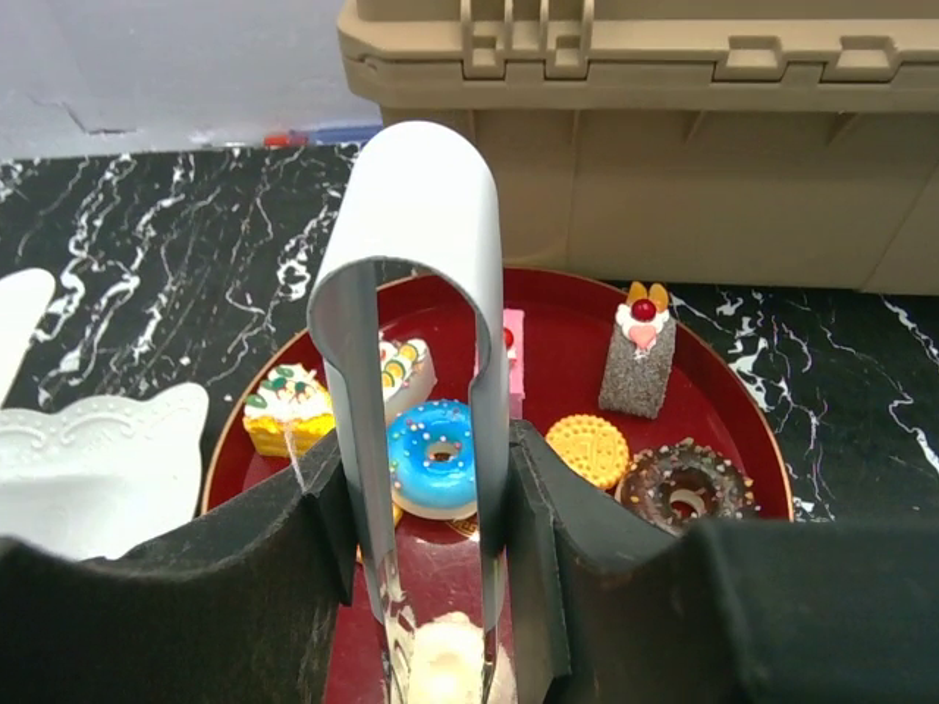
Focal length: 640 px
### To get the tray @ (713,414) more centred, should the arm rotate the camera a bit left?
no

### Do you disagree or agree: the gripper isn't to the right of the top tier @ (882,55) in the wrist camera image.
agree

